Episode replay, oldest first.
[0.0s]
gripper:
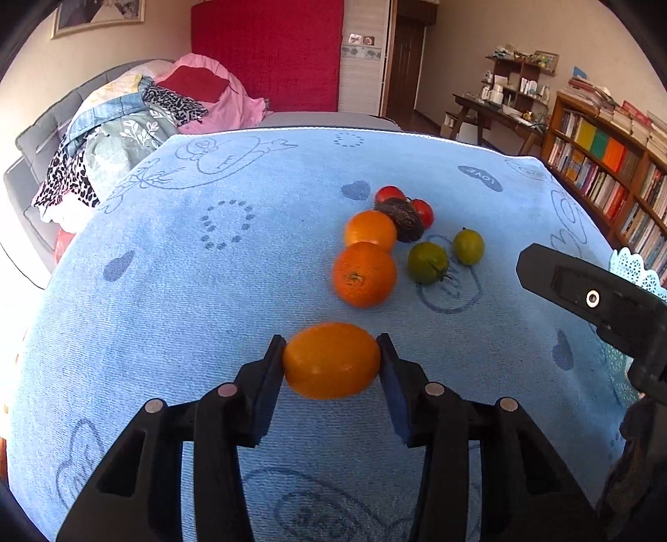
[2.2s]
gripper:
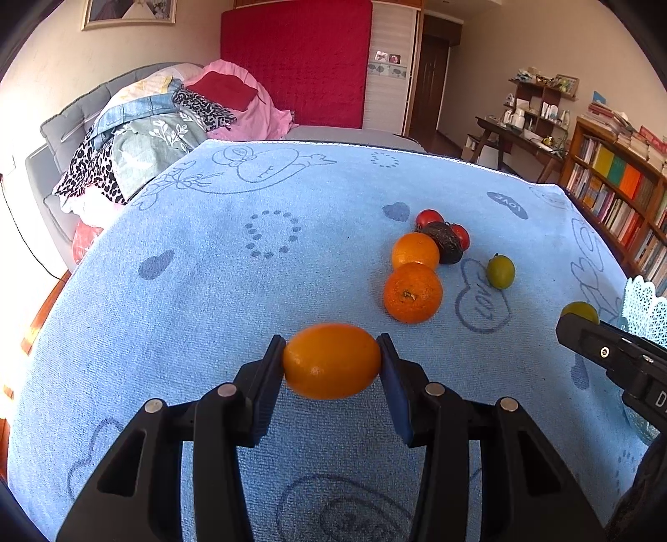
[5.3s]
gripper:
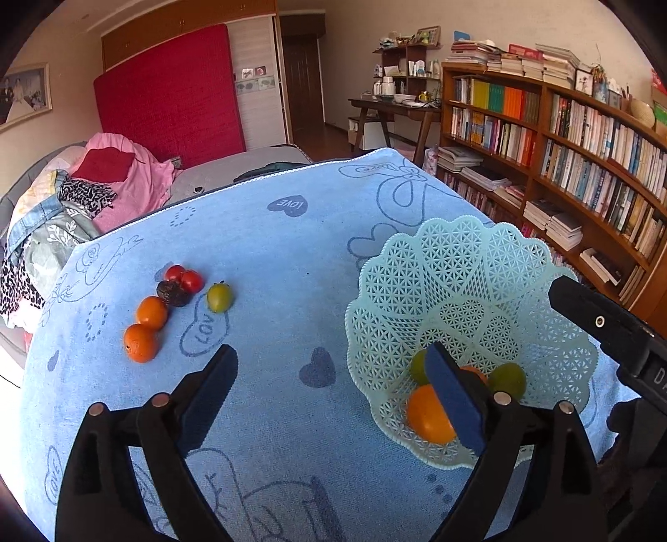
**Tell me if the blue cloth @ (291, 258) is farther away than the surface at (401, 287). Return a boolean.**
True

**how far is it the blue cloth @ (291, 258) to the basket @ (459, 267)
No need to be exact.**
19cm

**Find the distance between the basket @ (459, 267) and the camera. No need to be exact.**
23cm

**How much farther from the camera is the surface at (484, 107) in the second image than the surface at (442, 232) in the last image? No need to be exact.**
223cm

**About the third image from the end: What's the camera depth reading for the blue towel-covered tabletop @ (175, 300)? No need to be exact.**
15cm

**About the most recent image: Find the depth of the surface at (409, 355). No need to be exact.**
20cm

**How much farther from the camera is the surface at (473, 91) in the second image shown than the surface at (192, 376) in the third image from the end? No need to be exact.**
257cm

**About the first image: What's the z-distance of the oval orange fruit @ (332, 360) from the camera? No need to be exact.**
10cm

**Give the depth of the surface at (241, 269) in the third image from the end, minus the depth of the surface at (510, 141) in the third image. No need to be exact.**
-89cm

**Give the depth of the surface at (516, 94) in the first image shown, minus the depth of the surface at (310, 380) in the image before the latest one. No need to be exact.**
125cm

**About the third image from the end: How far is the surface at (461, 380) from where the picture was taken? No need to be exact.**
13cm

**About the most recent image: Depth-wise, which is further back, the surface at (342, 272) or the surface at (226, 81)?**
The surface at (226, 81)

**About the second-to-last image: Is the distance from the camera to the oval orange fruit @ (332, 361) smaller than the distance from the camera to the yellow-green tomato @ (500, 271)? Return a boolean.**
True

